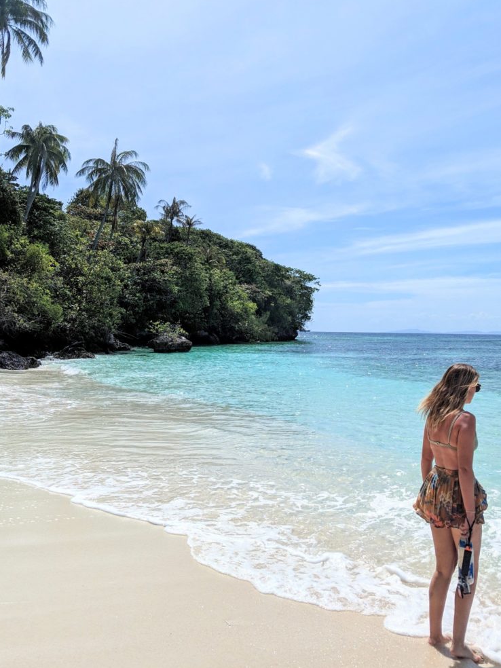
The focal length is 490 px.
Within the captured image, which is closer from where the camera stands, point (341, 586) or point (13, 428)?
point (341, 586)

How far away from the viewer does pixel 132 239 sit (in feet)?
147

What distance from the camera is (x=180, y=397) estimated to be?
43.7ft

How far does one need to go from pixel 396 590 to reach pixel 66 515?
117 inches

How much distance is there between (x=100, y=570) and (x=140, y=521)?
102 cm

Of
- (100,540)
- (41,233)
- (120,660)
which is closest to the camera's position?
(120,660)

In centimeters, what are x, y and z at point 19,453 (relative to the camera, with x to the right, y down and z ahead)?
(-318, 164, 694)

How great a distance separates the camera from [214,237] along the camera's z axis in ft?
201

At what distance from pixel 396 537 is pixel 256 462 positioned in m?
2.75

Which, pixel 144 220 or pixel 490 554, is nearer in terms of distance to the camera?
pixel 490 554

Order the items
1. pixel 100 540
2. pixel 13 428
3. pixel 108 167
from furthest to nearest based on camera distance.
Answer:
pixel 108 167, pixel 13 428, pixel 100 540

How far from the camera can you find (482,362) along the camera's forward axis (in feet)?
113

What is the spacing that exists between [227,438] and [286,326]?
178ft

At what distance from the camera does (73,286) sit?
3025 centimetres

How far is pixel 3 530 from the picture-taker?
166 inches

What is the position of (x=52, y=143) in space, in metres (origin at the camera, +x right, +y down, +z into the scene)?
(-12.56, -12.11, 31.21)

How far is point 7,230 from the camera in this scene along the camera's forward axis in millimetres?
24408

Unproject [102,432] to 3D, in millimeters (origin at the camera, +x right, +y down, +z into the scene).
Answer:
(-2520, 1670, 8548)

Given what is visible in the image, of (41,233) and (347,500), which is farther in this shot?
(41,233)

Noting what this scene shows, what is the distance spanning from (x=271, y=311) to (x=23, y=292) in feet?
132

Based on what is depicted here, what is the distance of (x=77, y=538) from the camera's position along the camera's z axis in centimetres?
414

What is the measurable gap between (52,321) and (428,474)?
25251 mm

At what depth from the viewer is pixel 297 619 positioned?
3047 millimetres
